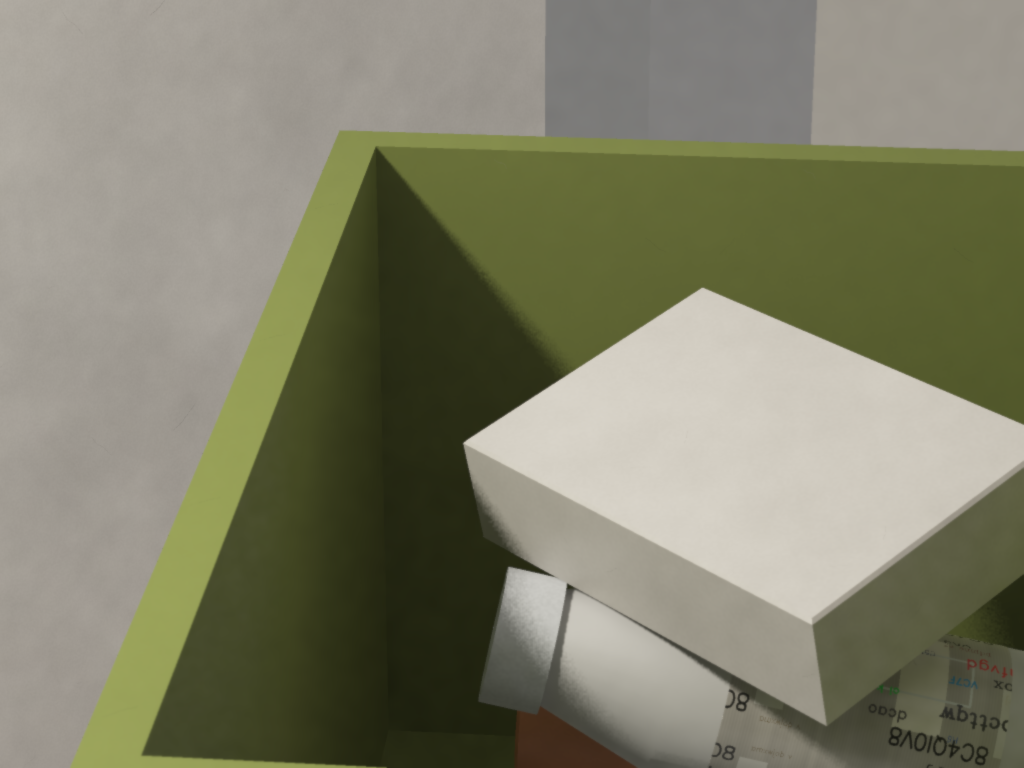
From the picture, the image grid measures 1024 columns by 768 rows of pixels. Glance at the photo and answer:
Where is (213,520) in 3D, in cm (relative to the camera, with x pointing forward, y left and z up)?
(53.9, 5.5, -2.5)

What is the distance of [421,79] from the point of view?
122.4 centimetres

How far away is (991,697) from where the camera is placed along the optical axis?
24.44 inches

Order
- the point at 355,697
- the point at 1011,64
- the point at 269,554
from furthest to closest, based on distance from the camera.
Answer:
the point at 1011,64 > the point at 355,697 > the point at 269,554

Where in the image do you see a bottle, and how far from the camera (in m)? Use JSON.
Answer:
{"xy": [730, 715], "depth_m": 0.617}

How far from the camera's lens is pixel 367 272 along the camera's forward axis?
71.1 centimetres

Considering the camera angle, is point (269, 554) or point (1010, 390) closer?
point (269, 554)

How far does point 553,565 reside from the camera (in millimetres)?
635

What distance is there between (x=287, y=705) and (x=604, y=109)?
4.550ft

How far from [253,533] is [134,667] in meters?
0.08

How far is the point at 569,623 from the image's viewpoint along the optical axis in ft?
2.06

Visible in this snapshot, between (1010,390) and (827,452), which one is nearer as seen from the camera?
(827,452)

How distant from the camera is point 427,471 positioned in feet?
2.47

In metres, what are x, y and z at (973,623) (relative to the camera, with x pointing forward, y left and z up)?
(0.758, -0.119, -0.062)

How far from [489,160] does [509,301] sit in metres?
0.04

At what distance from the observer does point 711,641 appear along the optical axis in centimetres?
60.0

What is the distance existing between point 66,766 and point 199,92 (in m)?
0.29

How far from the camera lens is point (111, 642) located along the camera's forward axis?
1.21 metres
